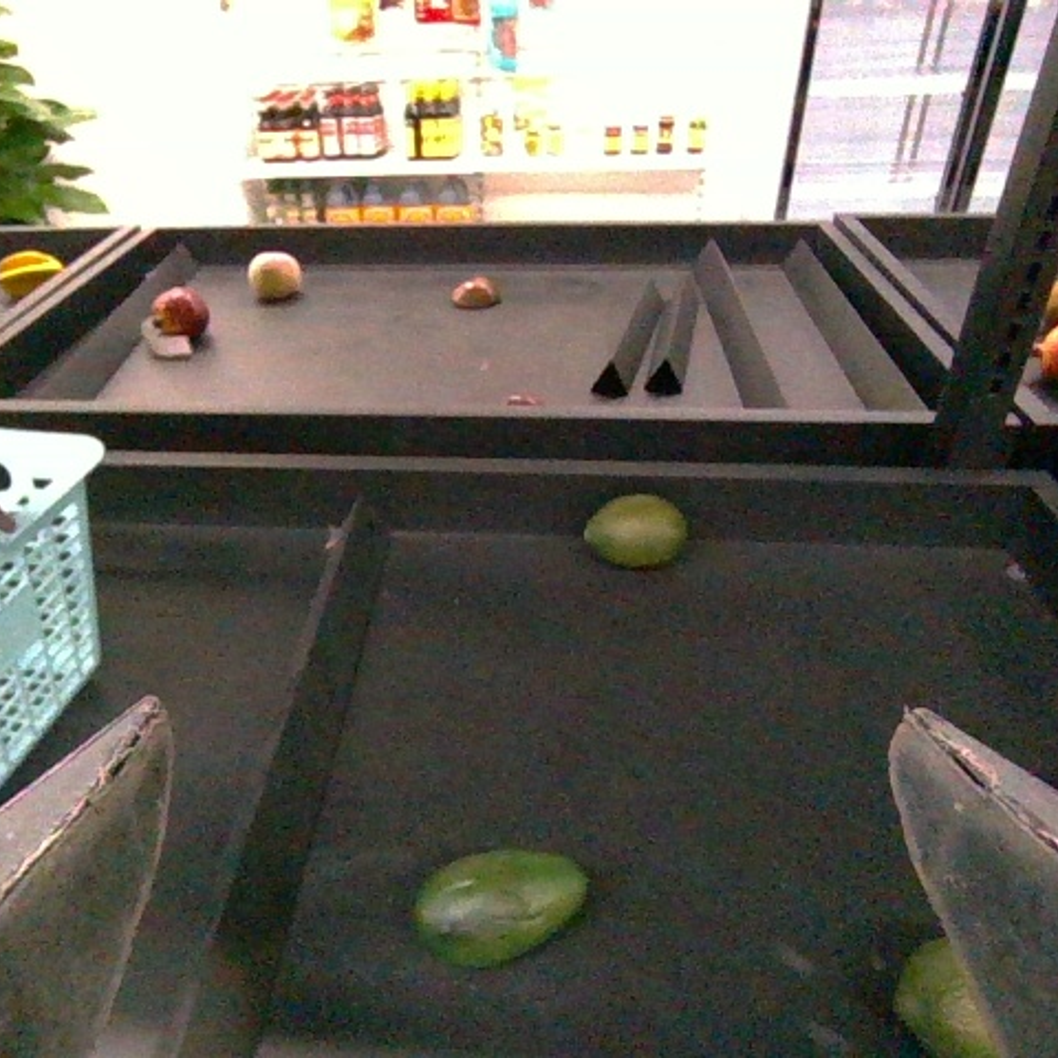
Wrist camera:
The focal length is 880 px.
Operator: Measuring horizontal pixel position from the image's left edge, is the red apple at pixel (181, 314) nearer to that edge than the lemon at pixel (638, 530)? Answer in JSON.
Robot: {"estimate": "yes"}
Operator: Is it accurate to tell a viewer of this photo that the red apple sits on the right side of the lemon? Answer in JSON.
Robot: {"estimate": "no"}
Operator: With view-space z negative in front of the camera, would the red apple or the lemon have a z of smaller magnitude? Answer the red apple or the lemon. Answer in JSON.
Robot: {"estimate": "the lemon"}
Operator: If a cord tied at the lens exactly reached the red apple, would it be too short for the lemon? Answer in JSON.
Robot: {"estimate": "no"}
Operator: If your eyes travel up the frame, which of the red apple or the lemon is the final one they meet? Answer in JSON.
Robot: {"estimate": "the red apple"}
